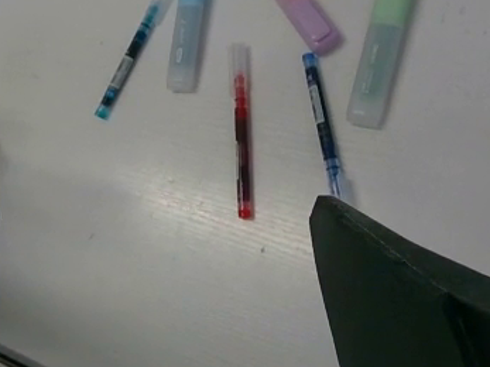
Is the red pen at (243, 130) less than 0.35 metres away from the gripper tips or not? Yep
Work out how far left or right the blue pen at (318, 103) is from the claw. Around 0.109 metres to the right.
What's the distance from my viewpoint to the blue pen at (318, 103)? That's 0.397 metres.
